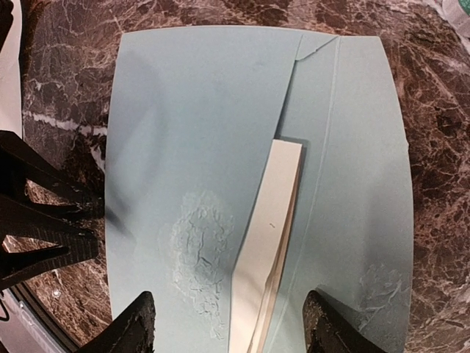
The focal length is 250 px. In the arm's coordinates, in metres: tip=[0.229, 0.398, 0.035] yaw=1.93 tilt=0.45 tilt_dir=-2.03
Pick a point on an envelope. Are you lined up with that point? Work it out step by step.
Envelope: pixel (204, 95)
Going straight down, the gripper lands at: (241, 282)
Gap right in the image ≈ -0.017 m
Gap up in the image ≈ 0.085 m
Image right, in the arm's axes = (cos(yaw), sin(yaw)) = (cos(1.93), sin(1.93)) = (-0.352, 0.936)
Image up, in the arm's axes = (-sin(yaw), cos(yaw)) = (-0.936, -0.352)
Move = gap right * image right + gap up * image up = -0.017 * (-0.352, 0.936) + 0.085 * (-0.936, -0.352) = (-0.074, -0.046) m
New position = tip + move = (0.229, 0.398) + (-0.074, -0.046) = (0.155, 0.352) m
Distance to move = sqrt((-0.074)^2 + (-0.046)^2) = 0.087 m
Lined up (within 0.02 m)? 0.087 >= 0.02, so no
